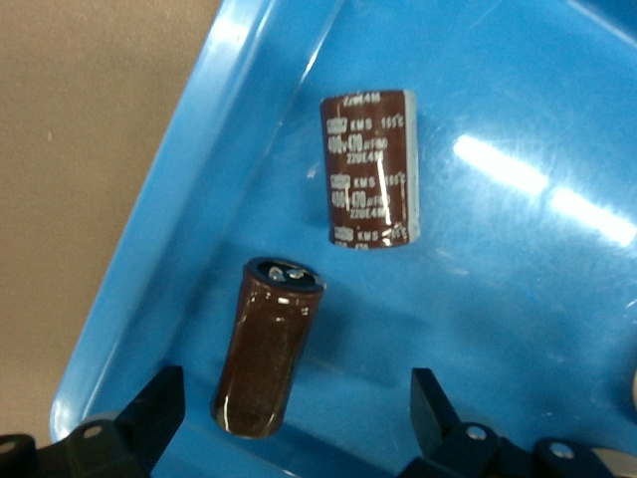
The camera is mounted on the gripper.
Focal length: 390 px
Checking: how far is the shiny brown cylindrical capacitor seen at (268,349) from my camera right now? Roughly 5.0 inches
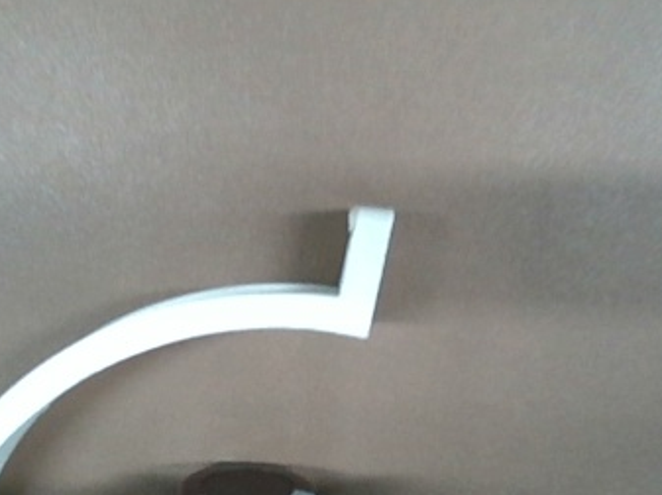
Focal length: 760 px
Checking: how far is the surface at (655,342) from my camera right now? Roughly 6.9 inches
